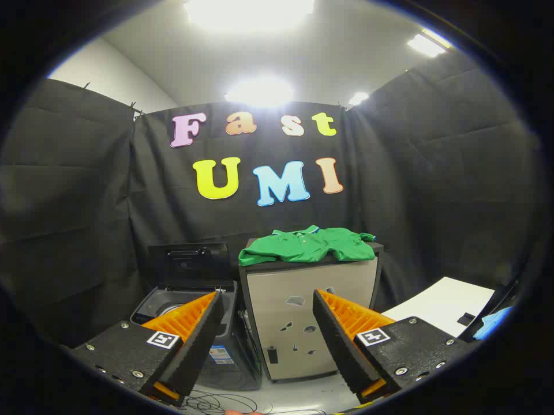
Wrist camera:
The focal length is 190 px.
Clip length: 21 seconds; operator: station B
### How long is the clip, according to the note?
21 seconds

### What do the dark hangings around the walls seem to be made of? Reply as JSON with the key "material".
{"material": "fabric"}

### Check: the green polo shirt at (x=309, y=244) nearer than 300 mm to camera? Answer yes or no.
No.

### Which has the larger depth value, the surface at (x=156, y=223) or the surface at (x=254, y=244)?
The surface at (x=156, y=223).

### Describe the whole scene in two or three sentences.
A gripper with orange fingers faces a space enclosed by black curtains, with colourful letters spelling "Fast UMI" on the back one. A green shirt lies on top of a pale-fronted cabinet, and a dark machine with its lid open stands to the left. Bright lights shine from the ceiling above.

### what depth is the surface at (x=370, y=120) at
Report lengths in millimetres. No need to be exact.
1203 mm.

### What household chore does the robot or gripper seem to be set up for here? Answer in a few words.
Handling laundry

